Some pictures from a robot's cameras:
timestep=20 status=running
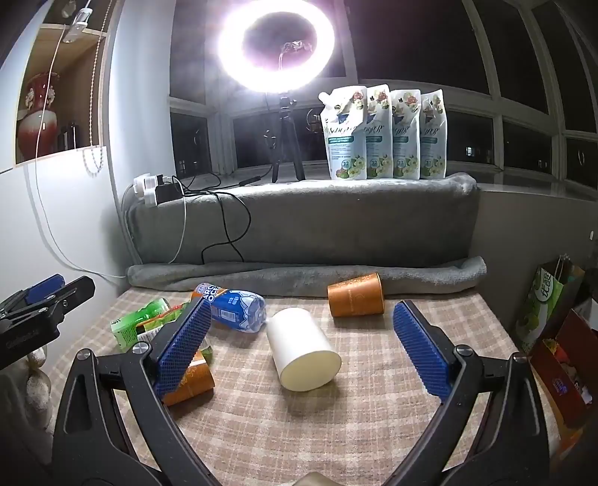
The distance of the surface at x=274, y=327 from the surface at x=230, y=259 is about 24.6 centimetres.
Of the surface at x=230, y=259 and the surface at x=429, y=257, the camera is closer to the surface at x=429, y=257.
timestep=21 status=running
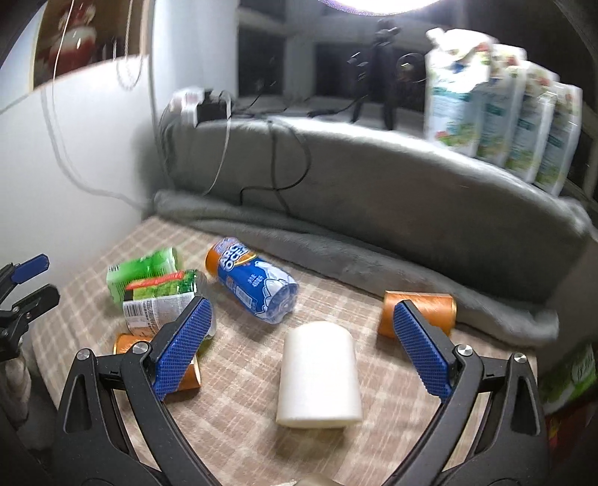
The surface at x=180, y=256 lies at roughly 30.3 centimetres from the camera.
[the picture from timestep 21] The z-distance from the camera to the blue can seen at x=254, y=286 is 24.4 centimetres.
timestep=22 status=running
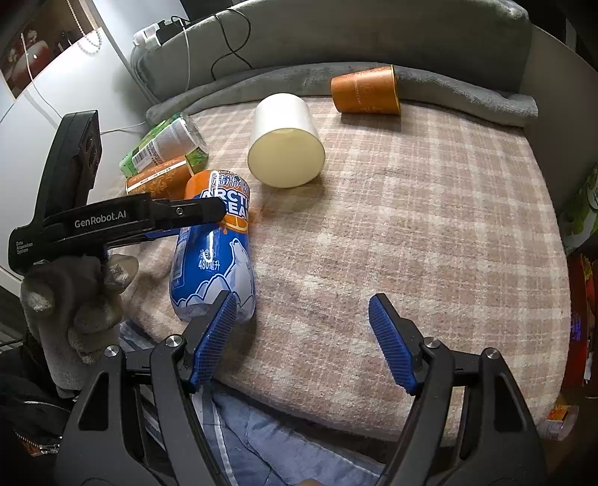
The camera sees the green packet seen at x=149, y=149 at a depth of 24.6 centimetres.
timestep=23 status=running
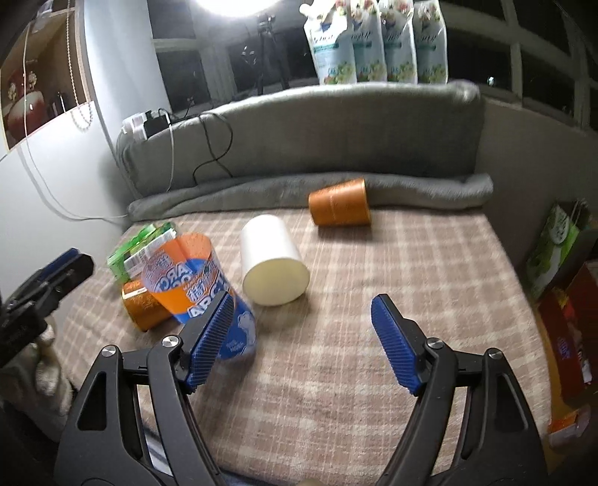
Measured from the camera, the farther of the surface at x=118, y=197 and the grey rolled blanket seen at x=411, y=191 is the surface at x=118, y=197.
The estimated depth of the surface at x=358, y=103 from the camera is 31.4 centimetres.
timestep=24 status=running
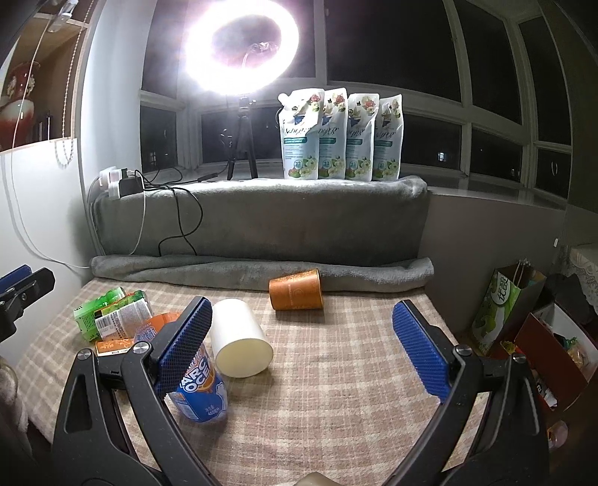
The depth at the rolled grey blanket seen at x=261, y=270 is 43.0 centimetres.
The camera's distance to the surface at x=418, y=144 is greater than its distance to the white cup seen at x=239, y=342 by 86.2 centimetres.
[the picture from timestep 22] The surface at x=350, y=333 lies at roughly 15.3 centimetres from the camera.
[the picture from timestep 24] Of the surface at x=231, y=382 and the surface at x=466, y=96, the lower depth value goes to the surface at x=231, y=382.
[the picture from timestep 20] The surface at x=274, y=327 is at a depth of 27.1 centimetres.
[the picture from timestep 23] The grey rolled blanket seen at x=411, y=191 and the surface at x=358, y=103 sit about 16.4 centimetres from each other.
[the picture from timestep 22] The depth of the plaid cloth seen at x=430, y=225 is 17.7 centimetres.
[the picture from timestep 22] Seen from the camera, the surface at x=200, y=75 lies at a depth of 38.2 centimetres.
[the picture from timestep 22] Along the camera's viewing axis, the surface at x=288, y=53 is 30.4 centimetres out.
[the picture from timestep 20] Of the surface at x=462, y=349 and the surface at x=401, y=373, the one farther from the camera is the surface at x=401, y=373.
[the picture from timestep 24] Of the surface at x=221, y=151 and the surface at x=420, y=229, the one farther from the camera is the surface at x=221, y=151.
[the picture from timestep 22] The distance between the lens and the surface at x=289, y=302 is 17.5 centimetres.
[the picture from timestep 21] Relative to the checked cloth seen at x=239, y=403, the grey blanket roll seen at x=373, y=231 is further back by 13.0 centimetres.
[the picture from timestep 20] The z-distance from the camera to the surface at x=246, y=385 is 24.5 centimetres.
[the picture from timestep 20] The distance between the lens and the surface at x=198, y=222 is 45.8 centimetres.
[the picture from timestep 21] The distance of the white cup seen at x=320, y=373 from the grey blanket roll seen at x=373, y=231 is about 21.3 centimetres.
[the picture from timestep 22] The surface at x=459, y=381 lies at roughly 5.5 centimetres from the camera.
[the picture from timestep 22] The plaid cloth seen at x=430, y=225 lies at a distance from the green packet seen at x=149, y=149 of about 34.0 centimetres.
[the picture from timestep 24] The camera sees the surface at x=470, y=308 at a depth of 51.2 centimetres.
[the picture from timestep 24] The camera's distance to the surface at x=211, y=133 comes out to 111.4 centimetres.
